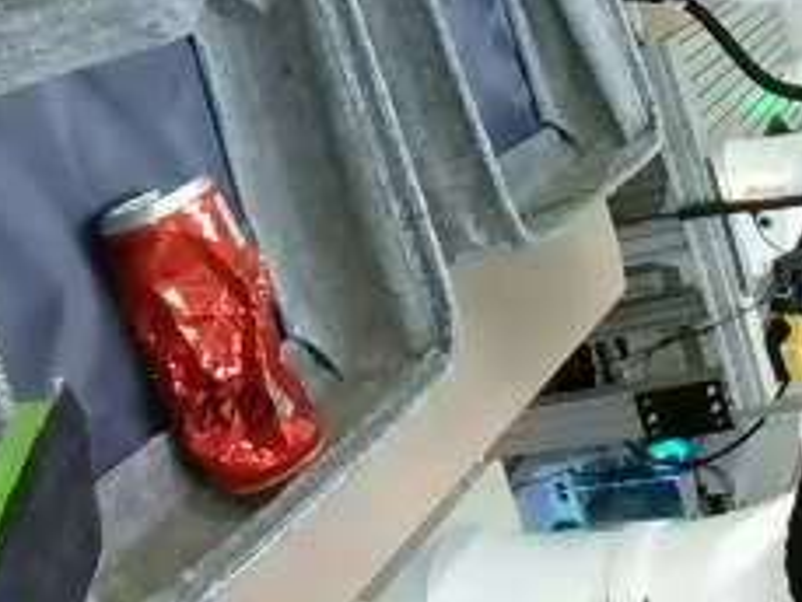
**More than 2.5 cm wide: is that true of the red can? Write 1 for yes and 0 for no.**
1

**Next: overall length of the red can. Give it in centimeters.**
13.1

